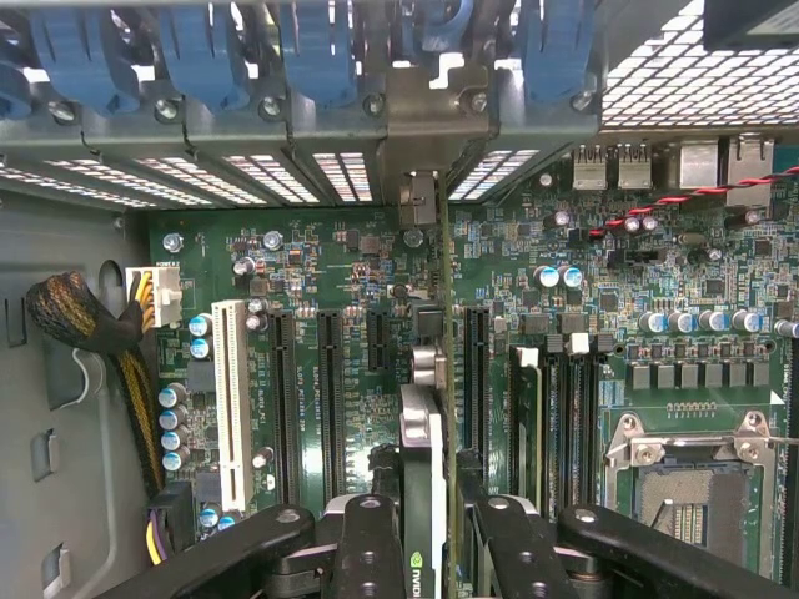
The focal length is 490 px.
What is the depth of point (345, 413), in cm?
21.1
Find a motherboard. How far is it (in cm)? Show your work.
Position in the image: (619, 356)
Edges: (156, 335), (790, 381)
Size in the image = √((790 − 156)² + (381 − 335)²) = 636 px
Actual size ≈ 27.5 cm
Distance from the camera = focal length × actual size / size in the image = 490 × 27.5 / 636 = 21.2 cm
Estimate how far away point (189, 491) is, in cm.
20.8
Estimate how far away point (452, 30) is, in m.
0.087
